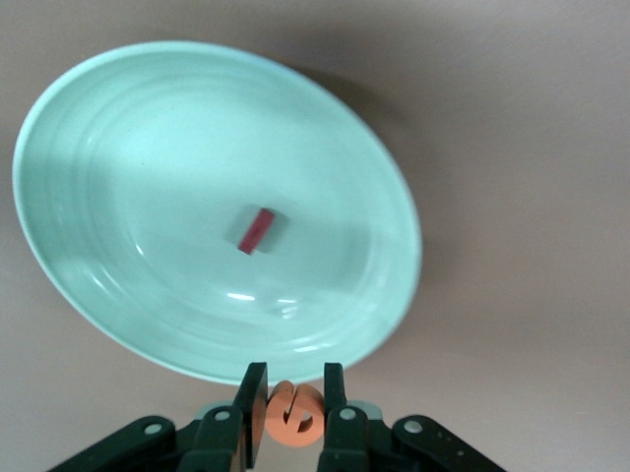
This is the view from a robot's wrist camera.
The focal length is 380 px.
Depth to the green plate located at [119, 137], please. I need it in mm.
178 millimetres from the camera.
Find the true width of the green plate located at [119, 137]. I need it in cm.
The green plate located at [119, 137]: about 19.0 centimetres.
